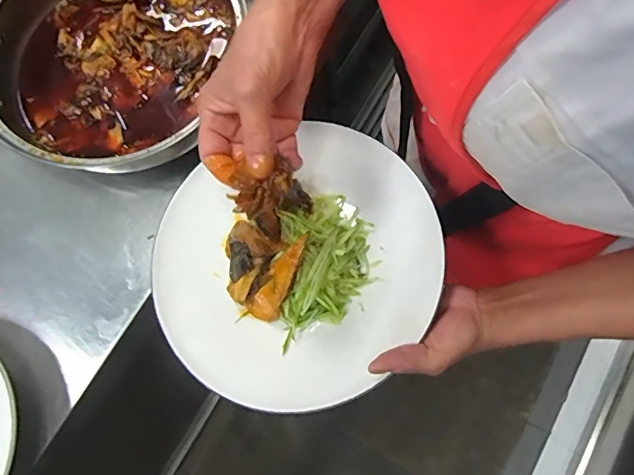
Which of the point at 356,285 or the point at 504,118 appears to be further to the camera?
the point at 356,285

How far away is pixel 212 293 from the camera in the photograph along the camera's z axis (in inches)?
17.20

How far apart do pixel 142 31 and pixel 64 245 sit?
9.57 inches

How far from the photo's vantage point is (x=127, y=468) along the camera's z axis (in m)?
0.88

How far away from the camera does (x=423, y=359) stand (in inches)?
14.29

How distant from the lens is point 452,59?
0.23 m

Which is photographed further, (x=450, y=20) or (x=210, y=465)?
(x=210, y=465)

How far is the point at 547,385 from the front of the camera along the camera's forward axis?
107.8 cm

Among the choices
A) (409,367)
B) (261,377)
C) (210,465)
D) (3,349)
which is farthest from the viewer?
(210,465)

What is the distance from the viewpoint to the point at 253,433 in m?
1.14

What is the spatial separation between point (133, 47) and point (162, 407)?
71.0 centimetres

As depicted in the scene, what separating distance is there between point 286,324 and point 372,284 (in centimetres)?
8.8

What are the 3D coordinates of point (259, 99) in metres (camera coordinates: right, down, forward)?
(-0.038, -0.091, 0.308)

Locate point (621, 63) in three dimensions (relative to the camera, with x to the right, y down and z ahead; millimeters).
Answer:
(118, -67, 171)

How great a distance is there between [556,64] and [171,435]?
3.207 ft

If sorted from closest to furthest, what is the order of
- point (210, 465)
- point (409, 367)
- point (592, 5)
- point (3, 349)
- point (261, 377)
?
point (592, 5), point (409, 367), point (261, 377), point (3, 349), point (210, 465)

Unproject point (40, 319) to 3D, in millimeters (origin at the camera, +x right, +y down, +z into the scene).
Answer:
(-266, 79, 463)

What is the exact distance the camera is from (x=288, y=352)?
0.41 m

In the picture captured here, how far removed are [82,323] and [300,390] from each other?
0.23m

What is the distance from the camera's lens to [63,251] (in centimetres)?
48.4

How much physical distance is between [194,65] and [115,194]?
160 millimetres

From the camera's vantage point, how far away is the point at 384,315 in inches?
16.03

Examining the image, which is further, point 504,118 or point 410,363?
point 410,363
